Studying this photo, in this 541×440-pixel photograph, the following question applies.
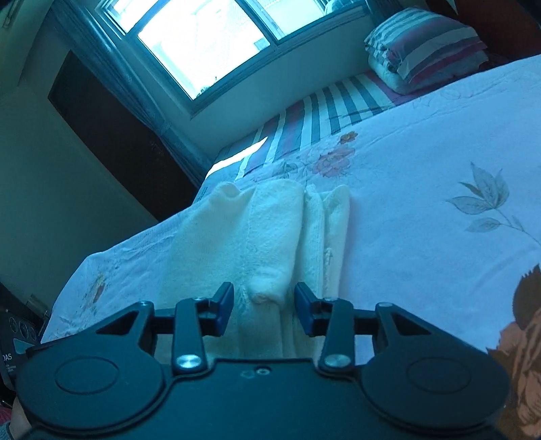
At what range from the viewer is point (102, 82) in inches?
60.42

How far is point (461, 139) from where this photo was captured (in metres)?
0.182

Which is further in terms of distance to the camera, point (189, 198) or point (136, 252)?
point (189, 198)

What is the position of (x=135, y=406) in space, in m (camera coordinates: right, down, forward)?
(-0.028, 0.038, 0.039)

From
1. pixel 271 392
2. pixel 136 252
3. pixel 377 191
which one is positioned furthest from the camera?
pixel 136 252

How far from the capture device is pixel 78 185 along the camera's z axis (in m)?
2.127

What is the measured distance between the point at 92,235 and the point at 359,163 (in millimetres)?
2692

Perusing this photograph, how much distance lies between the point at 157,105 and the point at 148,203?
1213 mm

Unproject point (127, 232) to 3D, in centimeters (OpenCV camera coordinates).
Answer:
(-153.2, 2.6, 253.4)

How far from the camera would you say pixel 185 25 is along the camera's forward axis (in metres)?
1.428

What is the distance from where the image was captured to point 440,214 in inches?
6.26

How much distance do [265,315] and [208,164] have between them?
211.4 cm

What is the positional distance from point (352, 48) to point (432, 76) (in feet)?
2.785

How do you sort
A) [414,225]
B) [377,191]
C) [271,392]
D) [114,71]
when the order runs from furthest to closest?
[114,71]
[377,191]
[414,225]
[271,392]

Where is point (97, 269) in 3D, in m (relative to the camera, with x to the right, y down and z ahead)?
(-0.580, 0.136, 0.728)

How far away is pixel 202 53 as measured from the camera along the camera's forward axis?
1.612m

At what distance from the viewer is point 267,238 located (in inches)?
6.45

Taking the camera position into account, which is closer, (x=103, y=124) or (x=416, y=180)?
(x=416, y=180)

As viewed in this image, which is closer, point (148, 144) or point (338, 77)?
point (338, 77)

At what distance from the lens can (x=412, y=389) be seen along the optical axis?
4.2cm

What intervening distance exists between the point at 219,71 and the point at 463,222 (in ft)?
6.869

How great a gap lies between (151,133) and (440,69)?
7.254 feet

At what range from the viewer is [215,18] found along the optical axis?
1378 mm
